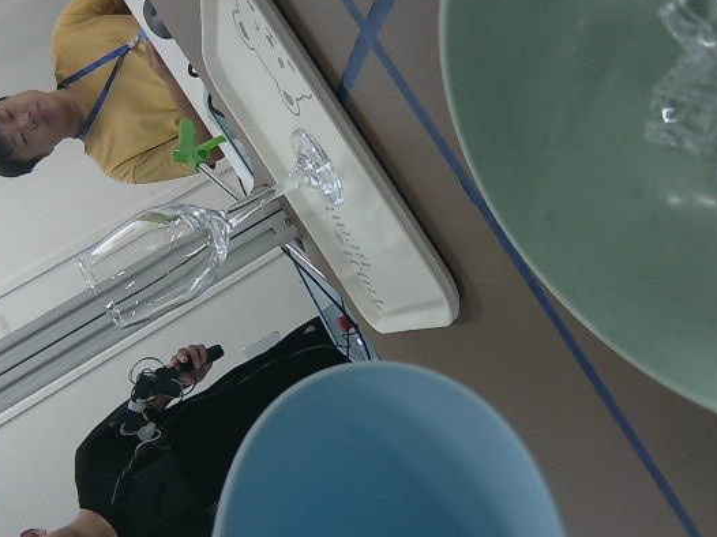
### Is it point column 511, row 454 or point column 307, row 81 that's closer to the camera?
Point column 511, row 454

### Is it point column 524, row 401 or point column 121, row 424 that's closer to the camera?
Point column 524, row 401

### Is it point column 232, row 32 or point column 121, row 85 that's closer to the camera?
Point column 232, row 32

### Say whether point column 558, row 128 is located less than 7.9 cm from the camera that shot this. Reply YES or NO.
NO

### Compute the norm of the vector from point column 524, row 401 to point column 121, row 85.
147 cm

